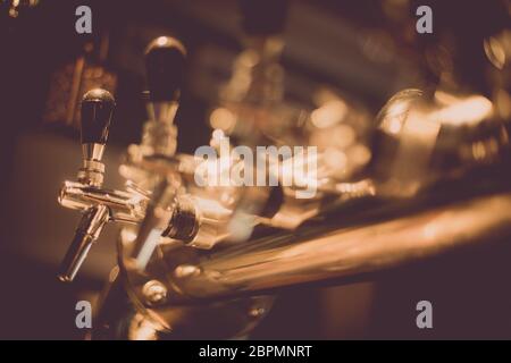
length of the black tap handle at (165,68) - 2.3in
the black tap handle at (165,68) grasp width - 1.4in
